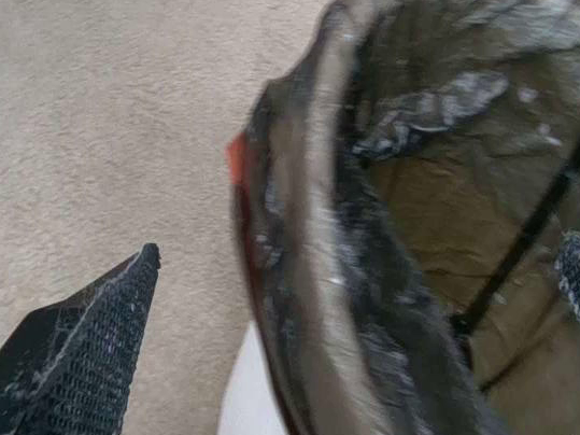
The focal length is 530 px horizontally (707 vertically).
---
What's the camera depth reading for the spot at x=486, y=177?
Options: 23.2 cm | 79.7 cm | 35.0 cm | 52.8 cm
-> 35.0 cm
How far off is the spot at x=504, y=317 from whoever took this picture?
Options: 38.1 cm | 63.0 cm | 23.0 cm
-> 38.1 cm
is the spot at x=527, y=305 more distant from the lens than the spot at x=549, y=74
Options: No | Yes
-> Yes
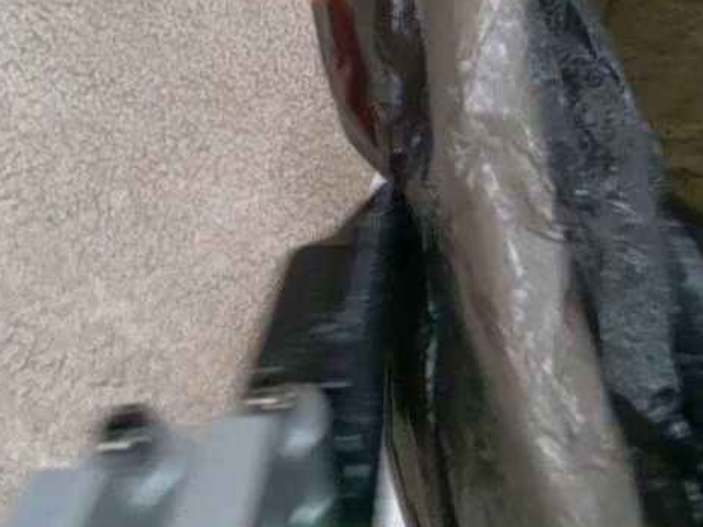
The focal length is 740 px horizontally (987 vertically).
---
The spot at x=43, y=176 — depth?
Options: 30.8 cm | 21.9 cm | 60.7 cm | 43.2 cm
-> 30.8 cm
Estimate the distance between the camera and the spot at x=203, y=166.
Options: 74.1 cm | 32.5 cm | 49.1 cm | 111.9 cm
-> 32.5 cm
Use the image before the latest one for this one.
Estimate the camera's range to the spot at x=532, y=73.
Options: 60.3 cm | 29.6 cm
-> 29.6 cm
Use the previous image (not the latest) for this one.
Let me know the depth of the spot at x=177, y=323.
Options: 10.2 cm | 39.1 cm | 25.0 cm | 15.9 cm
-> 39.1 cm
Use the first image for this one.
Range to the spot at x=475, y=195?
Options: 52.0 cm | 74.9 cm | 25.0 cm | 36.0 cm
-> 36.0 cm
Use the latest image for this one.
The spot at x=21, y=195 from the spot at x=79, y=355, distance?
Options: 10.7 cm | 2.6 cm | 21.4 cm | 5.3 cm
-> 5.3 cm
